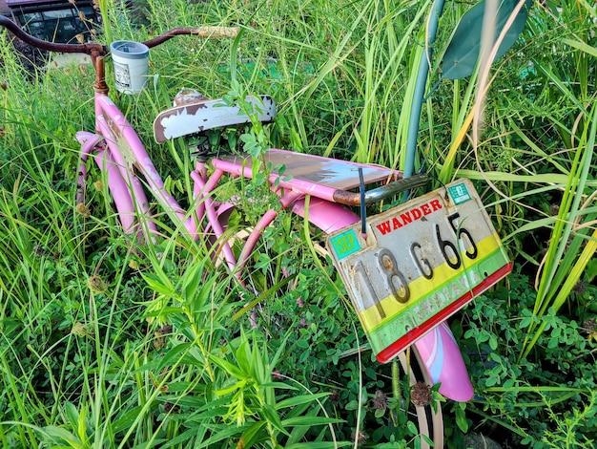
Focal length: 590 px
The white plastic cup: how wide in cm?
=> 9.2 centimeters
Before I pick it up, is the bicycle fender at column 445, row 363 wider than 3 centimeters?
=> Yes
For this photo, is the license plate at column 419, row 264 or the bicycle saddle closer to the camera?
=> The license plate
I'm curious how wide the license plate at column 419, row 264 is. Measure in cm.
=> 26.6 centimeters
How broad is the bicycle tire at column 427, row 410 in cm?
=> 5.0 centimeters
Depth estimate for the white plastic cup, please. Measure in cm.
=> 155.5 centimeters
